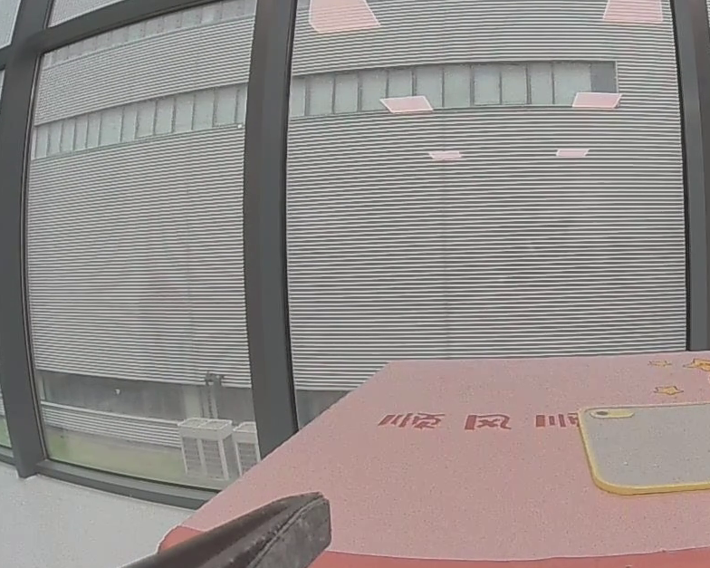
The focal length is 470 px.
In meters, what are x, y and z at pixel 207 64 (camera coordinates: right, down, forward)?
(-0.624, -0.844, 1.850)

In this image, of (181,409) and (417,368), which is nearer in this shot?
(417,368)

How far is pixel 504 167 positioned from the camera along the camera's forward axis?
59.58 inches

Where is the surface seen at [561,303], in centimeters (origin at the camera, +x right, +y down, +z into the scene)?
(67.7, 6.7, 147.2)

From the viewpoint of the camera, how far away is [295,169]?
5.784ft

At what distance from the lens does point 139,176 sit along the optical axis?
78.17 inches

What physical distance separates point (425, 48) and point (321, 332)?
107.6cm

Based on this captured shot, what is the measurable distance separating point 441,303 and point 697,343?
0.874 metres

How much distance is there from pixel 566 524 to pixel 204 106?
1.948 metres

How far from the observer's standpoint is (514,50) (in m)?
1.473

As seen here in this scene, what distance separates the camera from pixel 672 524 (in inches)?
9.24

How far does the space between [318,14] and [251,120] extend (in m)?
0.497

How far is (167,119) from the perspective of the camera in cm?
192.6

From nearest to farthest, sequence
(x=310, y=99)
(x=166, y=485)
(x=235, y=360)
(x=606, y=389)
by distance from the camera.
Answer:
(x=606, y=389), (x=310, y=99), (x=235, y=360), (x=166, y=485)

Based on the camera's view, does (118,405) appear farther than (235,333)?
Yes

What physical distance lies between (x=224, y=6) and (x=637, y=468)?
6.891ft

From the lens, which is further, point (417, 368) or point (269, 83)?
point (269, 83)

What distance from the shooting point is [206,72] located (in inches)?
72.94

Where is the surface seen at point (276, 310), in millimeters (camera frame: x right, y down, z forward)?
(-277, 91, 1734)

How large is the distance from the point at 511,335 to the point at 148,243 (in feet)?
4.825

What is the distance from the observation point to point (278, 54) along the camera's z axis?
5.476 ft

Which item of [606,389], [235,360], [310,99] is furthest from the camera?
[235,360]

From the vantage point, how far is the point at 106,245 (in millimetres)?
2063
